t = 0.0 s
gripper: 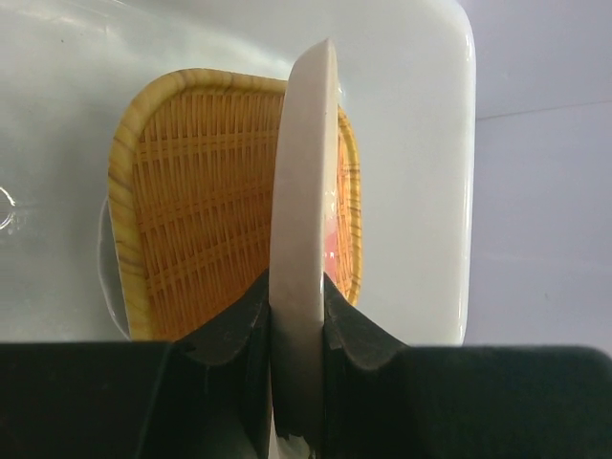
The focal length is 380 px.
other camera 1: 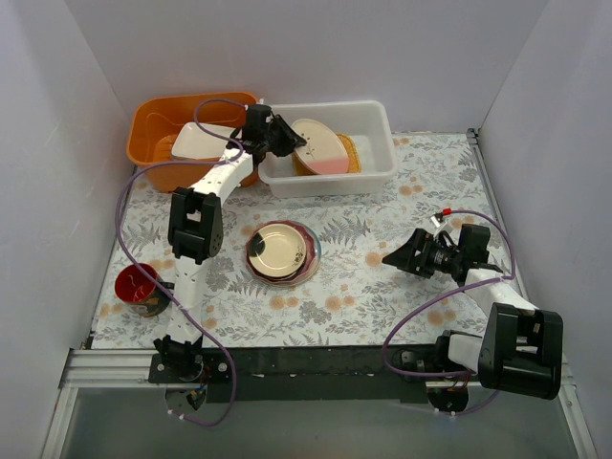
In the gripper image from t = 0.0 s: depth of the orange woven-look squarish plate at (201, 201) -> 20.1 cm
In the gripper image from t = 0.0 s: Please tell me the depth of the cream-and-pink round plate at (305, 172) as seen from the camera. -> 10.2 cm
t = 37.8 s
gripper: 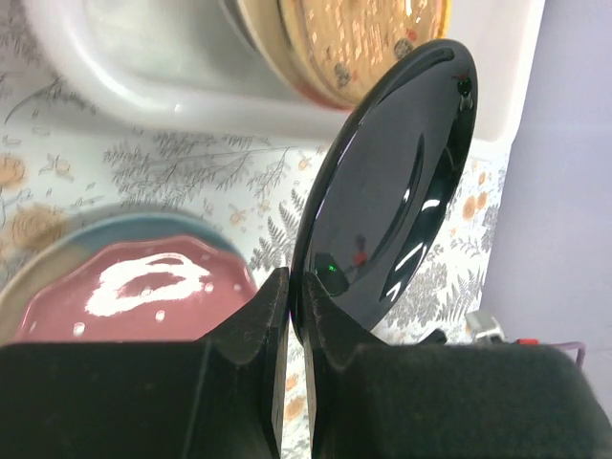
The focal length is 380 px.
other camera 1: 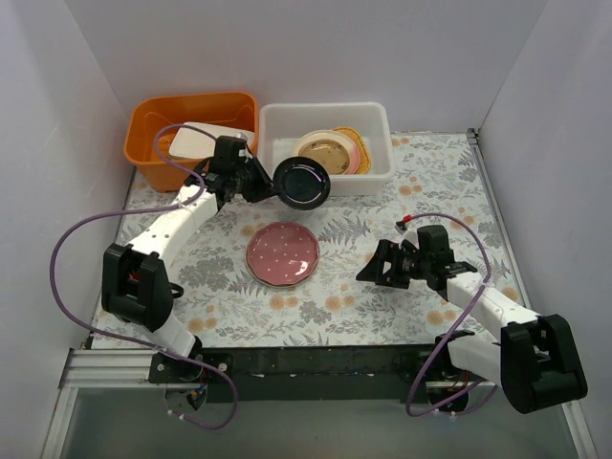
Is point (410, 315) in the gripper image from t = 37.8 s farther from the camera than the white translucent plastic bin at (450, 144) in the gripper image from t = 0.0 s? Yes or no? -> yes
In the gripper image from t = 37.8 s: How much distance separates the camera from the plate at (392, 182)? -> 18.6 cm
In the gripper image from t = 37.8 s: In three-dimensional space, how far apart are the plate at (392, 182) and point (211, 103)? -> 9.4 cm
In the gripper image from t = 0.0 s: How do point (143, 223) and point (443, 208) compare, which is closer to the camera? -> point (143, 223)
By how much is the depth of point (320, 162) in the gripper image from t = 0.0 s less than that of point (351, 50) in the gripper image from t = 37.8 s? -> 17.6 cm
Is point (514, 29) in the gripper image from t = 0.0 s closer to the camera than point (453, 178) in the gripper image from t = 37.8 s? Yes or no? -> no
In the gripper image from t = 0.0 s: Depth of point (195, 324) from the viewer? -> 20.1 cm
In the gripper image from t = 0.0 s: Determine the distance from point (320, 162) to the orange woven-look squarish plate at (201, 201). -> 11.5 cm
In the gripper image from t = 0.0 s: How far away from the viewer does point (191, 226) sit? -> 19.6 cm
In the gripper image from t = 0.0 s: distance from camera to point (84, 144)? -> 20.6 cm
